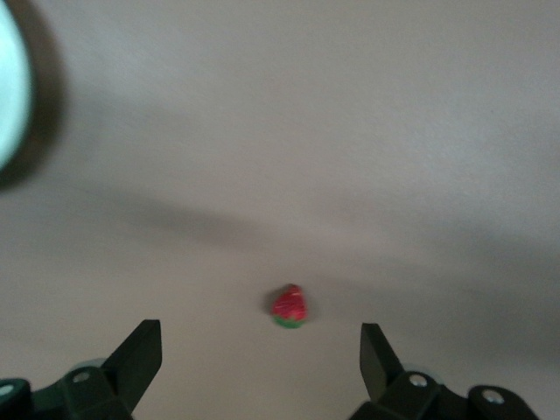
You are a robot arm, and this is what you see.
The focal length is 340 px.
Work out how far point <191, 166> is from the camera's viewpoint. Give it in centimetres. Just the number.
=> 28.8
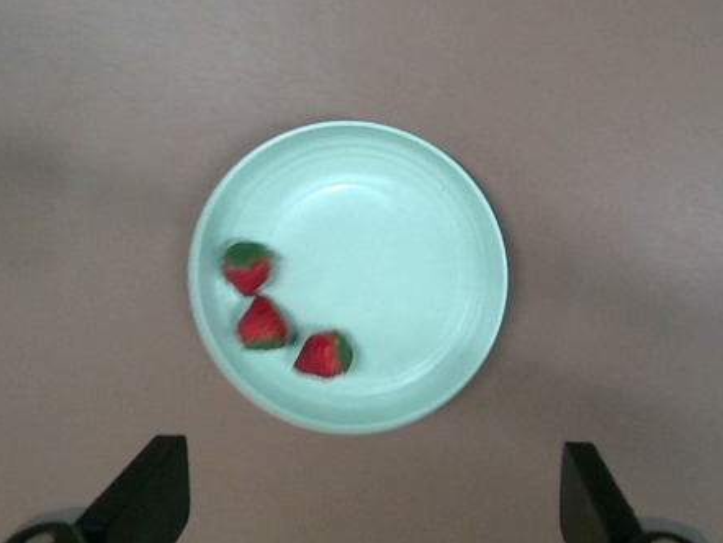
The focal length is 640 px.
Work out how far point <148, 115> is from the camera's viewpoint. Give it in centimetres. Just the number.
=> 41.8
